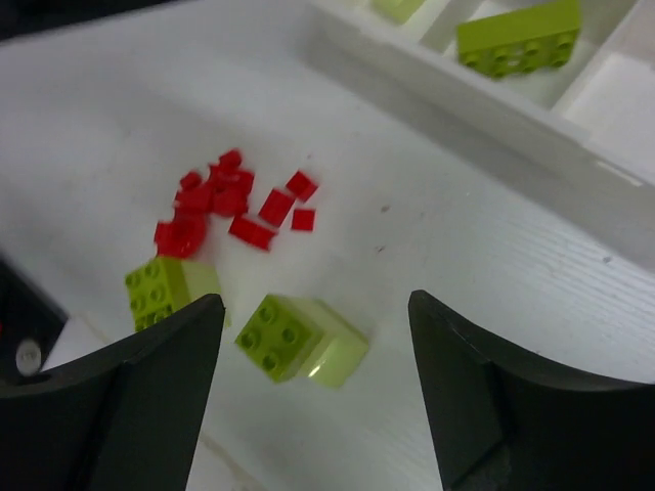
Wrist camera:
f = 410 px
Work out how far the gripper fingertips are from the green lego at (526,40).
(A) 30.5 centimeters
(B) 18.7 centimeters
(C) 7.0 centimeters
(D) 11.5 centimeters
(B)
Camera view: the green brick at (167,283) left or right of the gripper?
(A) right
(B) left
(B)
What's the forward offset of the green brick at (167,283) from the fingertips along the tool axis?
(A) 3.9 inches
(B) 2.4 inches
(B)
